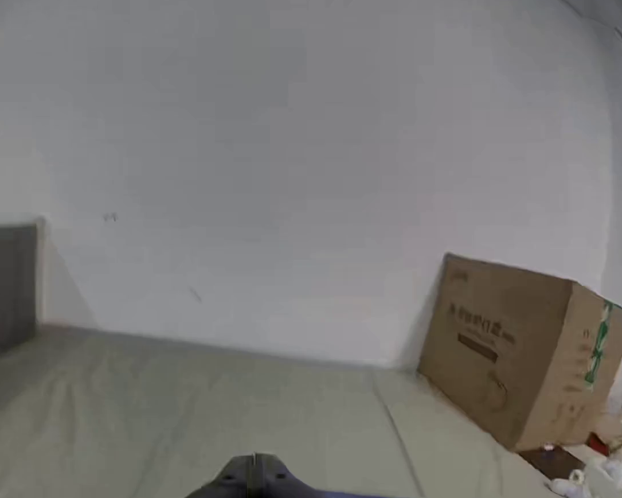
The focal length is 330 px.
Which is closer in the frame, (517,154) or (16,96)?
(16,96)

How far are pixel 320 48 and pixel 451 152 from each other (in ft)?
2.076

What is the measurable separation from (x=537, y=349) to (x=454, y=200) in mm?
681

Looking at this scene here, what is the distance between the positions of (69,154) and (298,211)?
83.7 centimetres

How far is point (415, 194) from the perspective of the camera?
122.7 cm

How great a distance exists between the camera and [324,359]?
3.815 ft

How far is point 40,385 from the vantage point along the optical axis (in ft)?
1.689

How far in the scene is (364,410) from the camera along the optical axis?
802 mm

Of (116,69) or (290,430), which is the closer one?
(290,430)

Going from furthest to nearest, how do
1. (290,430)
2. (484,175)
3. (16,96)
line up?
(484,175) > (16,96) > (290,430)

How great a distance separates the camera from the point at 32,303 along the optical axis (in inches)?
31.63

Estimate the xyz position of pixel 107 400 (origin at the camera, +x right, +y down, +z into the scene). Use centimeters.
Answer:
(-43.5, 31.3, 54.8)

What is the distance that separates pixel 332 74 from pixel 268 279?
784 millimetres

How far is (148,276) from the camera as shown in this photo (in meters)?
1.006

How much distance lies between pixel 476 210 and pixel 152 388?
1.353 m

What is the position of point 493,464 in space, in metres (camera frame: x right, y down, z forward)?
(0.491, 0.495, 0.623)

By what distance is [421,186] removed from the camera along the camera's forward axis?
48.47 inches

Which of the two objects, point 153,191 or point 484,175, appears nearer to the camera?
point 153,191

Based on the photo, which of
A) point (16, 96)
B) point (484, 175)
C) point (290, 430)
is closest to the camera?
point (290, 430)

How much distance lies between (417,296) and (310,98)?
837 mm

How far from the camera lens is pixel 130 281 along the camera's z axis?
99.1cm

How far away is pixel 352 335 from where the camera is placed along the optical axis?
119.8 centimetres

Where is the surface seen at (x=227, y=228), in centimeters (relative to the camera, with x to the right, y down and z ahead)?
(-27.3, -7.5, 106.7)
